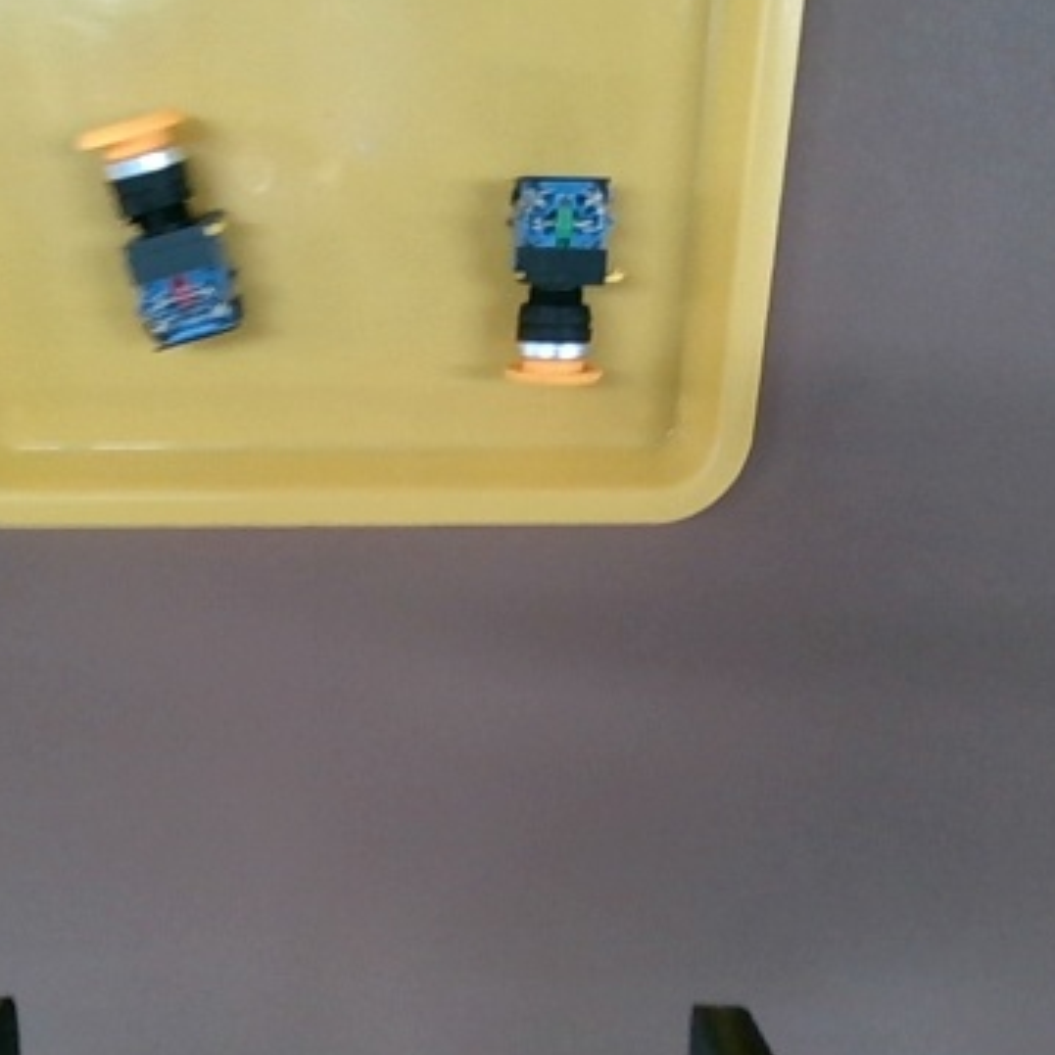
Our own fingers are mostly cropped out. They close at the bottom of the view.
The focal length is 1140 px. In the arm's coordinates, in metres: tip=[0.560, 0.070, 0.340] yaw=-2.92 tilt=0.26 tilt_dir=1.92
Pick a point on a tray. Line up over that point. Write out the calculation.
Tray: pixel (377, 83)
Going straight down, the gripper lands at: (380, 470)
Gap right in the image ≈ 0.002 m
Gap up in the image ≈ 0.145 m
Image right, in the arm's axes = (cos(yaw), sin(yaw)) = (cos(-2.92), sin(-2.92)) = (-0.976, -0.220)
Image up, in the arm's axes = (-sin(yaw), cos(yaw)) = (0.220, -0.976)
Move = gap right × image right + gap up × image up = 0.002 × (-0.976, -0.220) + 0.145 × (0.220, -0.976) = (0.030, -0.142) m
Goal = tip + move = (0.560, 0.070) + (0.030, -0.142) = (0.590, -0.072) m
Length of the move = √(0.030² + (-0.142)²) = 0.145 m
Lined up to begin with (within 0.02 m)? 0.145 ≥ 0.02, so no
